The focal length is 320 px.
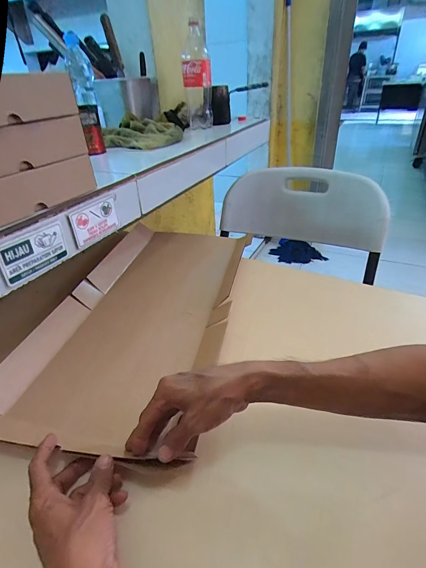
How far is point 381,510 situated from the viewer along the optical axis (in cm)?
33.7

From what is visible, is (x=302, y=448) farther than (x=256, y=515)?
Yes

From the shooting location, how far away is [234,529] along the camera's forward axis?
13.01 inches

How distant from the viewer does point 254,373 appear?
0.321 m

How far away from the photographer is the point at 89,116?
2.231 ft

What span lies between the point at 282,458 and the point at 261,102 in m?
1.832

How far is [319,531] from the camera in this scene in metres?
0.329

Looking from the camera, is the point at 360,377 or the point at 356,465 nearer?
the point at 360,377

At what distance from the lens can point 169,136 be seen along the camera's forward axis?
0.792 m

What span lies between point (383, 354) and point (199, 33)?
0.959 m

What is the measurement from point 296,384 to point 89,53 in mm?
1037

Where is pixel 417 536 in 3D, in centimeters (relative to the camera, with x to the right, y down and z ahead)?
(20.3, 25.0, 31.4)

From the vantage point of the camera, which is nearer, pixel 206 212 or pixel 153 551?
pixel 153 551

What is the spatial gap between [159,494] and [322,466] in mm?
189

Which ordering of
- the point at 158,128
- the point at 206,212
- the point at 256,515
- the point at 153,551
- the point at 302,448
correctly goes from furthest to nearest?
the point at 206,212
the point at 158,128
the point at 302,448
the point at 256,515
the point at 153,551

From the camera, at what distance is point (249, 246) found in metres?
0.738

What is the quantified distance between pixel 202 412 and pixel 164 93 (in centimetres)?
99.8

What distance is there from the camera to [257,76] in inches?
79.33

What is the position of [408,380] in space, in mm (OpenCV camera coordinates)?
(199, 98, 322)

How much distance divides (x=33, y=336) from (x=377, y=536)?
520mm

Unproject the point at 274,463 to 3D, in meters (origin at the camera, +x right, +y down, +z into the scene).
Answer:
(0.072, 0.212, 0.373)

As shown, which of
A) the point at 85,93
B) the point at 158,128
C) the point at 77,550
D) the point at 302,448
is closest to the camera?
the point at 77,550

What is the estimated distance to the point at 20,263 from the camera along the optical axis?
1.354 feet
